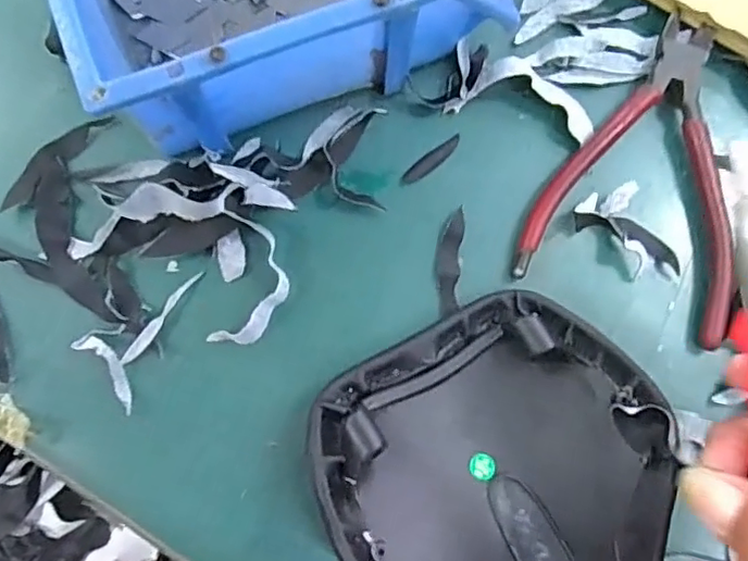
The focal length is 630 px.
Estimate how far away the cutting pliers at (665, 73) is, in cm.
28.8
